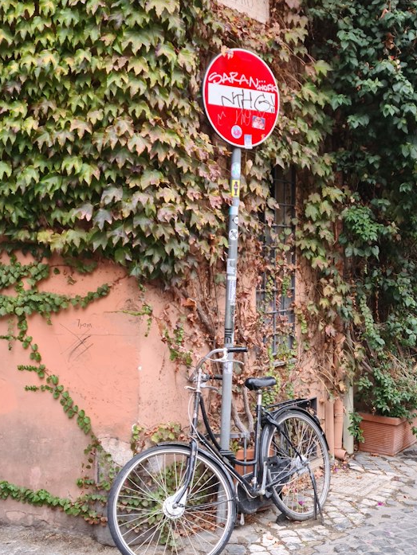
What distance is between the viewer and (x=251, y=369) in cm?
603

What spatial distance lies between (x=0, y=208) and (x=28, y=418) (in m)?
1.40

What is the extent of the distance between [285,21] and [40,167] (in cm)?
267

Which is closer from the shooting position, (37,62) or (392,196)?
(37,62)

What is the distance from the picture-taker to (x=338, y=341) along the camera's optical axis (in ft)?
23.3

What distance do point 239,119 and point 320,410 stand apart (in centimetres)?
298

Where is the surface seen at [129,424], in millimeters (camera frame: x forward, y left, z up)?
(4988, 494, -929)

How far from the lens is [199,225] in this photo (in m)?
5.12

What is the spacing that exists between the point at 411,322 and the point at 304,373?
1.32 m

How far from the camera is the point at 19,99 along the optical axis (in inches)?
200

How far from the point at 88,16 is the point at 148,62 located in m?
0.49

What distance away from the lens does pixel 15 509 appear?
5351mm

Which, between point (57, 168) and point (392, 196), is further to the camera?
point (392, 196)

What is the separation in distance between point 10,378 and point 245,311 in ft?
5.81

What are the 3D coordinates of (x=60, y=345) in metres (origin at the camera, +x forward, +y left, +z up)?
(5.21, 0.97, -0.44)

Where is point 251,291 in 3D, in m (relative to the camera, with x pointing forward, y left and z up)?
(6.08, -0.34, -0.11)

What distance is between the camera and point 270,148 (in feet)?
20.0

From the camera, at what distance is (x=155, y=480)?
4705mm

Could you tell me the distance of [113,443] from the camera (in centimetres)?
503

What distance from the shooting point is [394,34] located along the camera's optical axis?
652 centimetres

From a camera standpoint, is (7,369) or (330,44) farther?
(330,44)
